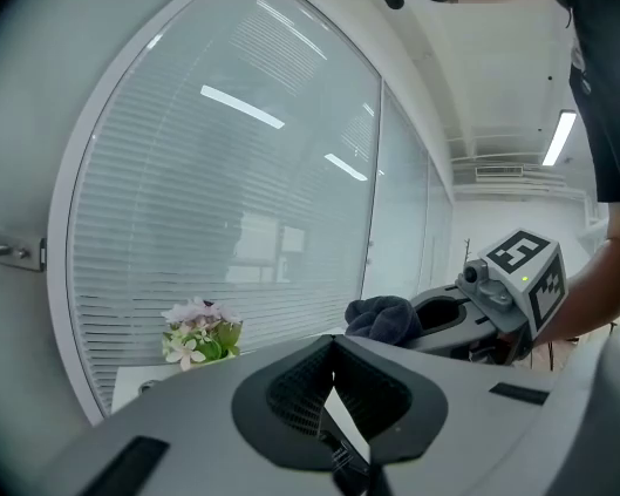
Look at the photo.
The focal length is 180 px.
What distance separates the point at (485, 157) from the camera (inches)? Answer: Approx. 76.7 inches
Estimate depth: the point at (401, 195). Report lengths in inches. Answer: Approx. 42.1 inches
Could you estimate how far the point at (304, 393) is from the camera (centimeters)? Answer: Approx. 7.2 centimeters
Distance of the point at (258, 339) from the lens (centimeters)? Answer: Approx. 53.7 centimeters
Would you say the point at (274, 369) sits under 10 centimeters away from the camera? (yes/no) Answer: Yes
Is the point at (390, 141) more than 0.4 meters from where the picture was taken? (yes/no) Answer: Yes
